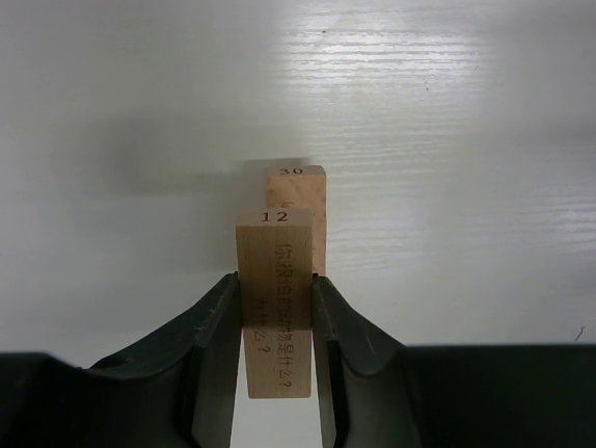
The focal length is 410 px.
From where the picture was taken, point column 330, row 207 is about 19.4 cm away.
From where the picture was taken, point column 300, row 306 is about 13.8 cm away.
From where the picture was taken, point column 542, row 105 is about 18.5 cm away.
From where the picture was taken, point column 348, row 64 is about 17.0 cm away.
